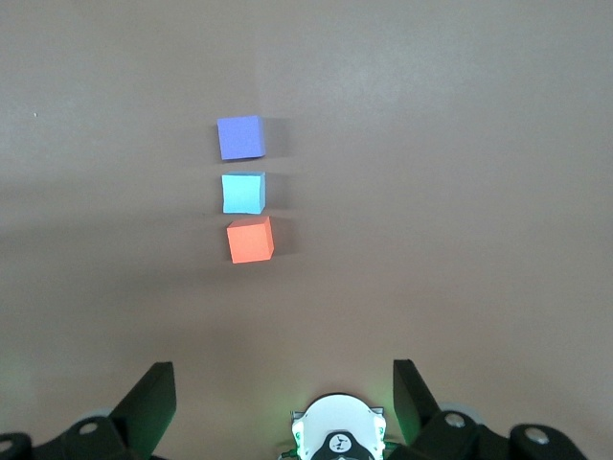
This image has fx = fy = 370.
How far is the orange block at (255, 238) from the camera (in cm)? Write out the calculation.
Real size ~ 6.9 cm
Endpoints: (229, 242), (272, 237)
Apparent size = sqrt((272 - 229)**2 + (242 - 237)**2) = 43 px
Distance from the camera = focal length * real size / apparent size = 370 * 6.9 / 43 = 59.4 cm
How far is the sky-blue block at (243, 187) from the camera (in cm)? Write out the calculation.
Real size ~ 6.6 cm
Endpoints: (243, 172), (243, 213)
Apparent size = 213 - 172 = 41 px
Distance from the camera = focal length * real size / apparent size = 370 * 6.6 / 41 = 59.6 cm
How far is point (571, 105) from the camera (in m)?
0.591
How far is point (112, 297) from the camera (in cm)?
68.4
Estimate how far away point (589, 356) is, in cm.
70.3
